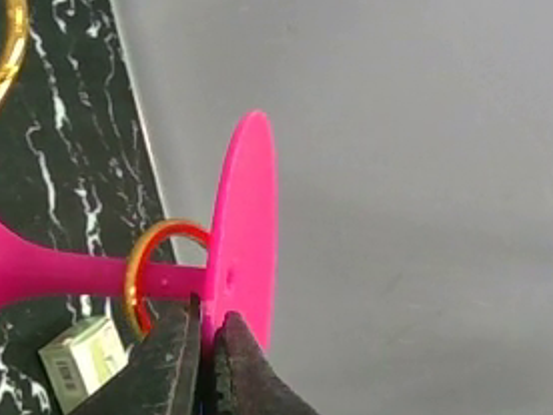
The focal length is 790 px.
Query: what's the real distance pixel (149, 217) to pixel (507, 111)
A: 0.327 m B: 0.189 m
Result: A
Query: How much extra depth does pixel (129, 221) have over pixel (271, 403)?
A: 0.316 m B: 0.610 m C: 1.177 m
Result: B
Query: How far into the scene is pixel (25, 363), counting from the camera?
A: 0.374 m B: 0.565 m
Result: B
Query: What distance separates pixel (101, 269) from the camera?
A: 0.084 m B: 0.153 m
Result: B
